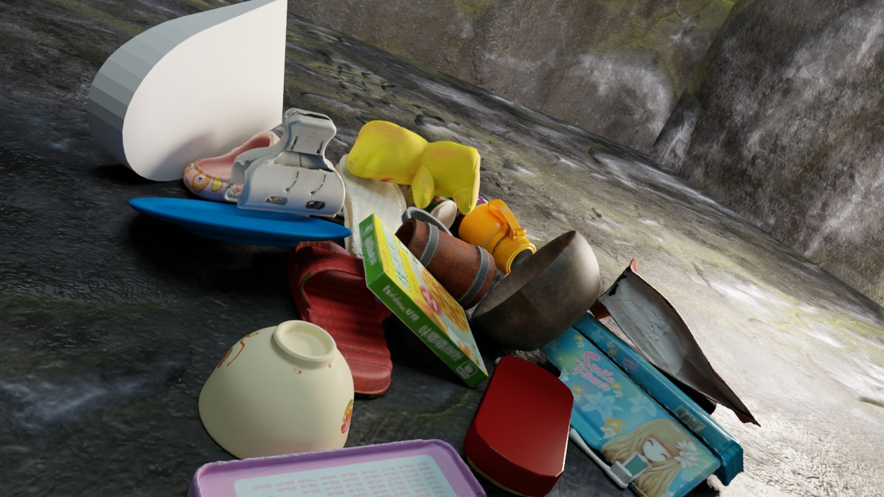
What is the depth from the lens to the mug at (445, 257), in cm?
77.8
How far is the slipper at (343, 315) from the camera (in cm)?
64.5
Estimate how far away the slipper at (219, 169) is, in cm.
80.4
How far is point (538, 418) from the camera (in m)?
0.645
